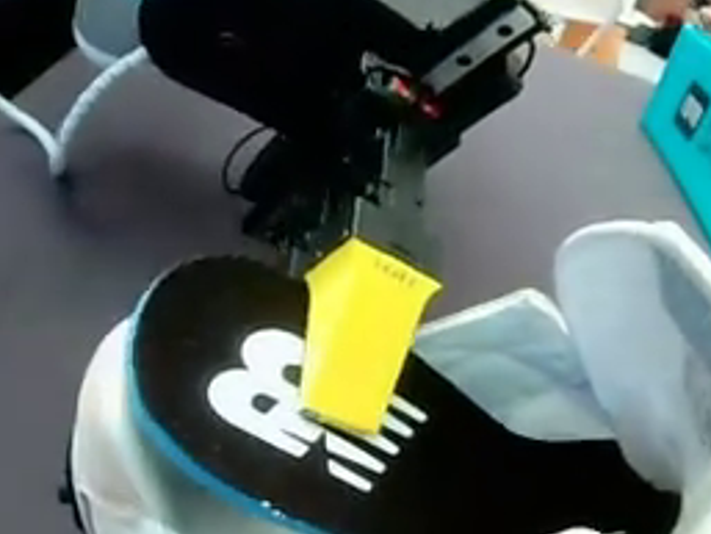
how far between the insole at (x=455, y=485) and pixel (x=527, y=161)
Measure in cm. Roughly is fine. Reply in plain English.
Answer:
Somewhere around 39 centimetres.
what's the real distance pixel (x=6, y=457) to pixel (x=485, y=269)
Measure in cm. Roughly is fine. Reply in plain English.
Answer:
~28 centimetres
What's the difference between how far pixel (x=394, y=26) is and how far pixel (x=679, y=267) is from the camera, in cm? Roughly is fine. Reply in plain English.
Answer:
It's 6 centimetres deeper.
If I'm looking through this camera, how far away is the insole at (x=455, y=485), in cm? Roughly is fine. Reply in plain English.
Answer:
The insole at (x=455, y=485) sits about 13 centimetres away.
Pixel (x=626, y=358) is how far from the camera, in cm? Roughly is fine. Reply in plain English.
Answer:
About 13 centimetres.
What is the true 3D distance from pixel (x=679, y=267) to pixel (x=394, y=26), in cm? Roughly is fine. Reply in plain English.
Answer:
Looks like 11 centimetres.
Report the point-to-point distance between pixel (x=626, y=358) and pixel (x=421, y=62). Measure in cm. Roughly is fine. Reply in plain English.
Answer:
It's about 10 centimetres.
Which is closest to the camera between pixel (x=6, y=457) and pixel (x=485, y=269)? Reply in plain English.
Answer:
Pixel (x=6, y=457) is closest.
